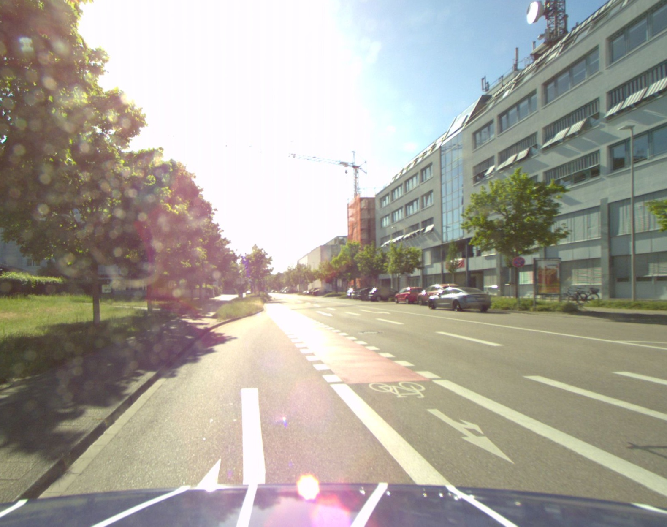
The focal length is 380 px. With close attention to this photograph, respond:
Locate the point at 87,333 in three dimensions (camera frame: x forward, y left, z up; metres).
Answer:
(11.78, 8.57, -2.39)

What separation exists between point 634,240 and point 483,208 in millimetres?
7168

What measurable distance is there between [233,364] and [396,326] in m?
8.84

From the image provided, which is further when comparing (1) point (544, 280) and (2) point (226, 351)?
(1) point (544, 280)

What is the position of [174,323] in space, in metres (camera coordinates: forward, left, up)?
(16.62, 7.48, -2.75)

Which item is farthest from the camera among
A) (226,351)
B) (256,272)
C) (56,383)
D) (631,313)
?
(256,272)

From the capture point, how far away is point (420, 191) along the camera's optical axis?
57.1 m

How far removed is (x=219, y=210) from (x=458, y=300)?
49.8 feet

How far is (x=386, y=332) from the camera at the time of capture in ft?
45.9

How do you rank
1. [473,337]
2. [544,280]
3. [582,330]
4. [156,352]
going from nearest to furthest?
1. [156,352]
2. [473,337]
3. [582,330]
4. [544,280]

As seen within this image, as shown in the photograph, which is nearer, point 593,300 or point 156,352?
point 156,352

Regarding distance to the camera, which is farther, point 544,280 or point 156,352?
point 544,280

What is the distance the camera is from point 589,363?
8.73 meters

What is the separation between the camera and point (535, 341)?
11.7 metres

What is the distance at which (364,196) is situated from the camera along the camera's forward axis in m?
79.9

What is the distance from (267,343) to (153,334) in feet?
14.2

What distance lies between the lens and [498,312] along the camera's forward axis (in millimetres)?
24373

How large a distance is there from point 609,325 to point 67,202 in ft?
60.8

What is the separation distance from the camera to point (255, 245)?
54.8 m

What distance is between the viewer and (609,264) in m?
29.7

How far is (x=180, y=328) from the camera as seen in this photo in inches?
577

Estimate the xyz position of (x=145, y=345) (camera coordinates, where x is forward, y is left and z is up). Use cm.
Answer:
(995, 538, -231)

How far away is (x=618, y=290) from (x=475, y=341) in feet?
74.5
